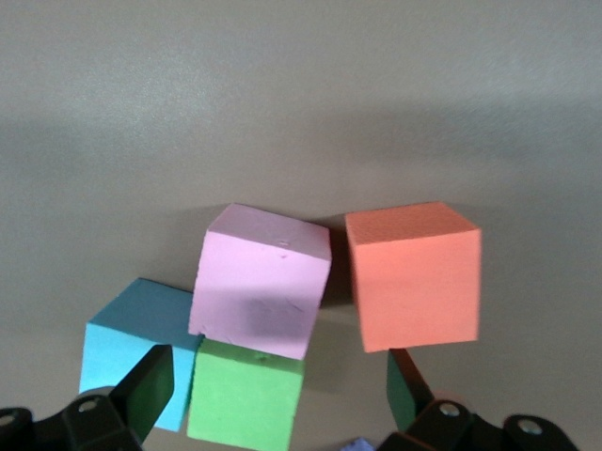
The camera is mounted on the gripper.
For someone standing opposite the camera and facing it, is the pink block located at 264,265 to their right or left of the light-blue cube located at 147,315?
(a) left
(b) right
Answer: (a)
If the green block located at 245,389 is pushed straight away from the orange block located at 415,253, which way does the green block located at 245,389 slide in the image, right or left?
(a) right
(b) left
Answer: (b)
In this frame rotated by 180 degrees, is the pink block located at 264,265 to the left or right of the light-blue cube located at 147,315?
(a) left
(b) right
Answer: (a)
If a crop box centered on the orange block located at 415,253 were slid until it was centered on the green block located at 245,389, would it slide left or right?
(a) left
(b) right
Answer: (a)
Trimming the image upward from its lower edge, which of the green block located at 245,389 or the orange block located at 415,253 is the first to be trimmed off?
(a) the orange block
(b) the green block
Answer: (b)
